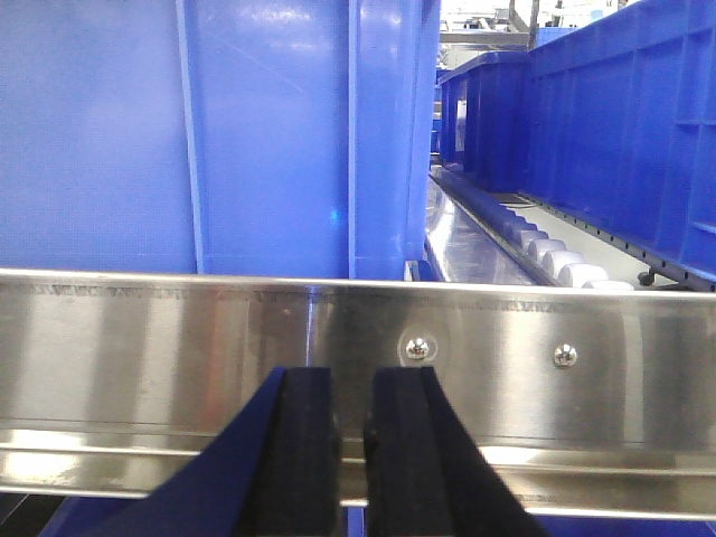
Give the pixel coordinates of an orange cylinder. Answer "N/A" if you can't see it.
N/A
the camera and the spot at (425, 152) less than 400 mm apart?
yes
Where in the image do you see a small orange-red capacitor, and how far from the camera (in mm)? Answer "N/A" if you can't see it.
N/A
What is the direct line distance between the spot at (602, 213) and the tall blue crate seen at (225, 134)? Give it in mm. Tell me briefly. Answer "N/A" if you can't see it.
Around 296 mm, point to point.
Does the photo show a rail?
yes
